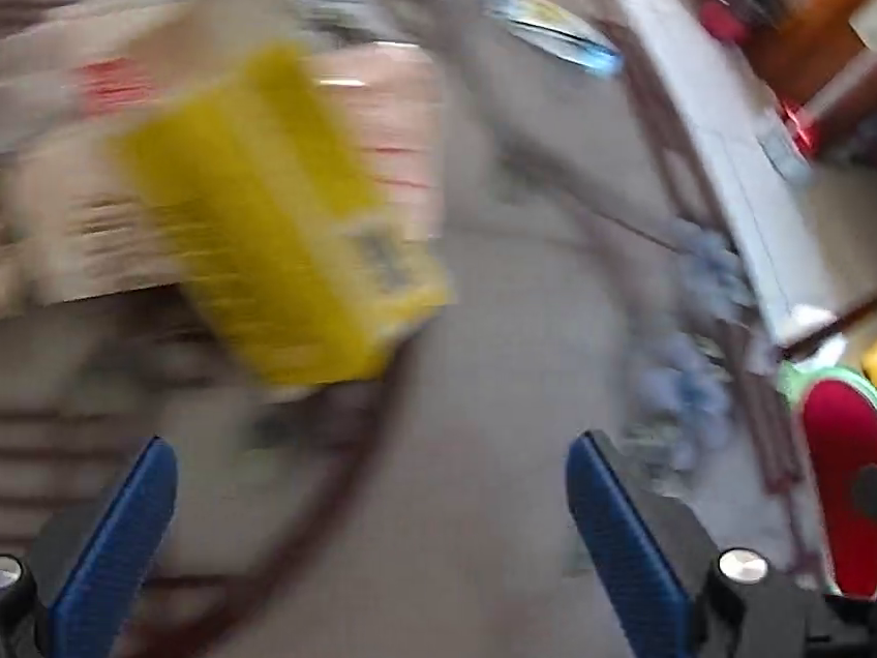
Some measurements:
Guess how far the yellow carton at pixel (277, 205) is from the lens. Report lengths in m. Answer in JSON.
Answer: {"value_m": 0.198}
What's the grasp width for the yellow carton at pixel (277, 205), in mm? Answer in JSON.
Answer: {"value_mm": 70}
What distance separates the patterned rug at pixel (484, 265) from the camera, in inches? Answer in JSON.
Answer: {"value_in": 11.6}
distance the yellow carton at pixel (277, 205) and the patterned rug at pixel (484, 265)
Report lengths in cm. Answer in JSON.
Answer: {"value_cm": 12.8}
